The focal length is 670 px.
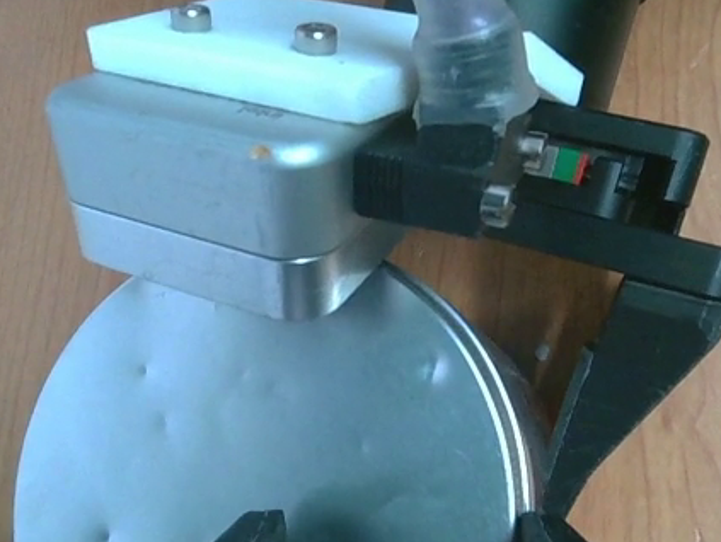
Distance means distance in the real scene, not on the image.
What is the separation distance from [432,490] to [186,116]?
2.28 inches

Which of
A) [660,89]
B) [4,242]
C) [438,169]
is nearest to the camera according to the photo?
[438,169]

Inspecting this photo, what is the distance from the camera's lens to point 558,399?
0.182 metres

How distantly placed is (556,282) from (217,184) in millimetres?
133

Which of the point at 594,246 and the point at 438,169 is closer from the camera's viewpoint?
the point at 438,169

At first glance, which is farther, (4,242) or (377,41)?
(4,242)

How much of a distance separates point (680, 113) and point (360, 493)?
154 millimetres

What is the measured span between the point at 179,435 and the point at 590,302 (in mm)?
125

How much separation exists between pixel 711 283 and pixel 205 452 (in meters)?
0.088

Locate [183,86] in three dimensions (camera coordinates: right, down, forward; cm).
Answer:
(-2.2, -2.3, 8.6)

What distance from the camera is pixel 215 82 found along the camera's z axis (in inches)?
3.31

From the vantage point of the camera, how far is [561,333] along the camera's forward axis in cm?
18.6

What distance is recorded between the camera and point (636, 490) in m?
0.170

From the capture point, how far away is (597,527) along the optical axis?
171 mm

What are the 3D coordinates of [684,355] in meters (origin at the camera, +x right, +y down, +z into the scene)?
(0.058, 0.015, 0.116)

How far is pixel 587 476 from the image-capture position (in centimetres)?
13.1

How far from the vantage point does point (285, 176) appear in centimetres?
7.6

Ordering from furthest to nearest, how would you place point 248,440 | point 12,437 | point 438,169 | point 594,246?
1. point 12,437
2. point 594,246
3. point 248,440
4. point 438,169

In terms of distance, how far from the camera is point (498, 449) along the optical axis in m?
0.089

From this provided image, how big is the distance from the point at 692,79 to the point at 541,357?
0.300 ft

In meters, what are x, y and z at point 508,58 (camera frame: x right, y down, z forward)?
(0.017, -0.024, 0.076)

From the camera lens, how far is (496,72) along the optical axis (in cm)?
7.6

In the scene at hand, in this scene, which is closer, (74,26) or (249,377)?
(249,377)
